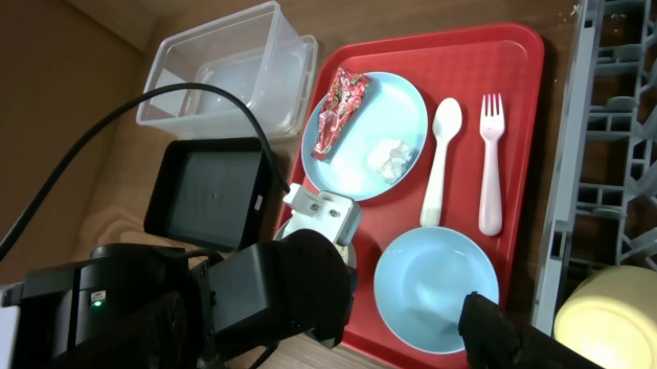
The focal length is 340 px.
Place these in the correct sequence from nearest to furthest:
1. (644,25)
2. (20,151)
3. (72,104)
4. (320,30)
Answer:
(644,25) < (320,30) < (20,151) < (72,104)

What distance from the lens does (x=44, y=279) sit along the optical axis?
0.580 ft

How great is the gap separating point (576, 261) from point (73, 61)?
1063 mm

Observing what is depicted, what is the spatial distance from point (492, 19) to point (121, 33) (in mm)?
919

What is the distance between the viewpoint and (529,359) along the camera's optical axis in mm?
65

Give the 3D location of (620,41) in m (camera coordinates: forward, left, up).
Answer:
(0.344, -0.294, 0.144)

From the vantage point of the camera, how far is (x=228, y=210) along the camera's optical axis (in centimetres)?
57.0

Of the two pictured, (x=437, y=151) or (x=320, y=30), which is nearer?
(x=437, y=151)

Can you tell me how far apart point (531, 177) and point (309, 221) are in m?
0.238

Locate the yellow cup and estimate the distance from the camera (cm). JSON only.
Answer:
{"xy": [610, 318], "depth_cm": 20.6}

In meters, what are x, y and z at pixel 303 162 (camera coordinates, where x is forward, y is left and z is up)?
(0.487, 0.035, 0.031)

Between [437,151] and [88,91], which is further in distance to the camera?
[88,91]

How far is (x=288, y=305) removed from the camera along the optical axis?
17.1 centimetres

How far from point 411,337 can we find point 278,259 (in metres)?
0.218

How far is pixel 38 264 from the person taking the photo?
778 millimetres

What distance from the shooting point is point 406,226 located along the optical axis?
40.5 cm

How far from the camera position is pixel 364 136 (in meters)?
0.468

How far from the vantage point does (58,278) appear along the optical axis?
0.177 m
